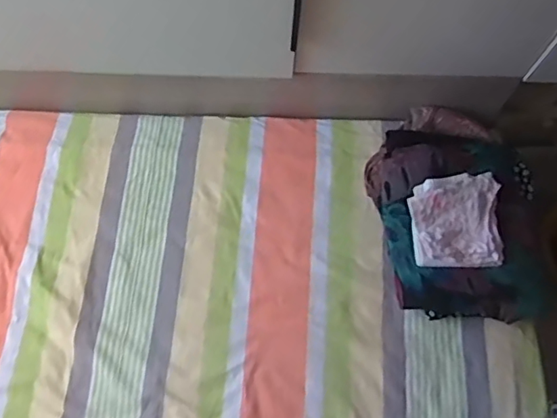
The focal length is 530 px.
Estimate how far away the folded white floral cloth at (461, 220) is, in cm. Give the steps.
Opposite edges: (411, 220), (497, 220)
True span ≈ 15.6 cm
Span in pixels = 497 - 411 = 86 px
Depth = focal length * true span / span in pixels = 530 * 15.6 / 86 = 96.1 cm
